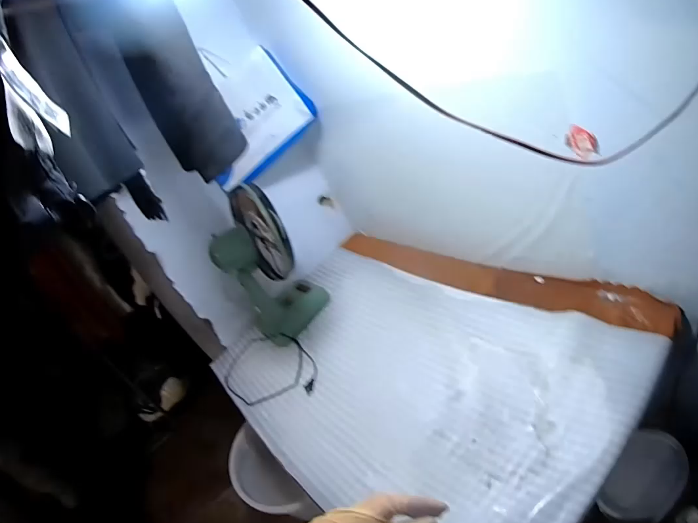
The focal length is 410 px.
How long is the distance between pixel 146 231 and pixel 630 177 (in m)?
1.339

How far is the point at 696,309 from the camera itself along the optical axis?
0.618m

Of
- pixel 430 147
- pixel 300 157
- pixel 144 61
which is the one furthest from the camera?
pixel 300 157

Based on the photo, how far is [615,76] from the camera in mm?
470

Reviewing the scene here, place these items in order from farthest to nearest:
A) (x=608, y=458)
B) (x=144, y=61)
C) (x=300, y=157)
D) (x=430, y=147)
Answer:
(x=300, y=157) → (x=430, y=147) → (x=144, y=61) → (x=608, y=458)

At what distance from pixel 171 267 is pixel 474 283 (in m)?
0.996

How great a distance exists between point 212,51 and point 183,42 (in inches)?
24.33

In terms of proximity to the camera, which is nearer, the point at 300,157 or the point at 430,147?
the point at 430,147

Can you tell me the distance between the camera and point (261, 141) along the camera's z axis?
1.275m

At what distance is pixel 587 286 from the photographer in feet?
2.860

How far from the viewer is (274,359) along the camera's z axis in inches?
49.48

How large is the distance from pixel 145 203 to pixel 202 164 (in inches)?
8.34

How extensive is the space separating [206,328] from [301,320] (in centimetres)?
38.6

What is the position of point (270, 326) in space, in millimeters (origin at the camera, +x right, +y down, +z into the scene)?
(-269, 223, 1357)

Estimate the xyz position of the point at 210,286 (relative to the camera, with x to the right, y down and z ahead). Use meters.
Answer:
(-0.477, 0.095, 1.331)

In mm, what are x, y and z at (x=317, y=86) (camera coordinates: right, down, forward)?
(-111, -549, 1197)

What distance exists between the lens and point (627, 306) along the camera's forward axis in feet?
2.478

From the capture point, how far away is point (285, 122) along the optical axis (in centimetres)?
121.5

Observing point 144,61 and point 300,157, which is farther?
point 300,157

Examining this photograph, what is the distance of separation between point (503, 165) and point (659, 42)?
1.590 ft

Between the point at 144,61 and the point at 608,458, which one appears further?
the point at 144,61

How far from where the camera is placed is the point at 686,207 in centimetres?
50.0

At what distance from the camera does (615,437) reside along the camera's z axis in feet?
1.885
